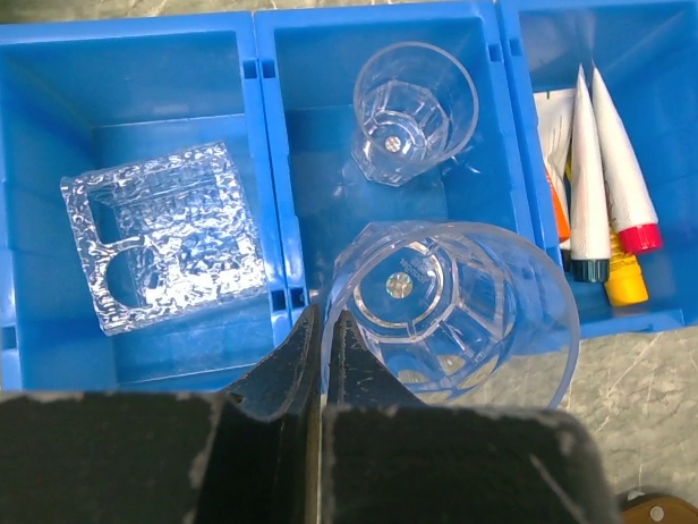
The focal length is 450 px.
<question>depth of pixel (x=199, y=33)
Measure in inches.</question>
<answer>10.1</answer>
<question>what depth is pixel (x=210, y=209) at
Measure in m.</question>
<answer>0.276</answer>
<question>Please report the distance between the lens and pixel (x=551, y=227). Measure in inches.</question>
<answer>10.7</answer>
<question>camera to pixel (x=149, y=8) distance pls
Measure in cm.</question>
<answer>36.8</answer>
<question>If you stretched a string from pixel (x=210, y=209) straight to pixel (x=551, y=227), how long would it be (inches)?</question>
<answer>8.3</answer>
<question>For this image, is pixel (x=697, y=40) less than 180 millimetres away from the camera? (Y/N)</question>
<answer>N.</answer>
